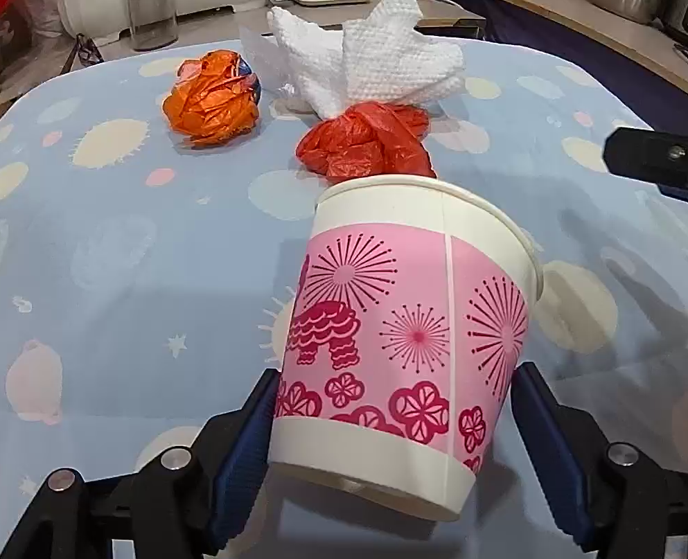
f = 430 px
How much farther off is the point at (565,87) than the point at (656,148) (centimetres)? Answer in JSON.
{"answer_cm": 24.4}
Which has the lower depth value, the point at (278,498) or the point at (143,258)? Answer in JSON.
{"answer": "point at (278,498)"}
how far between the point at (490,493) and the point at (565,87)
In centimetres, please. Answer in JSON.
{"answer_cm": 38.5}
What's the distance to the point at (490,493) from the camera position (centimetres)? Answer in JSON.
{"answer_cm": 12.9}
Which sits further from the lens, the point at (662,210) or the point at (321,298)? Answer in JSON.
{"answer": "point at (662,210)"}
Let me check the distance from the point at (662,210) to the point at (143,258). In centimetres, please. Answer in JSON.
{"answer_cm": 33.0}
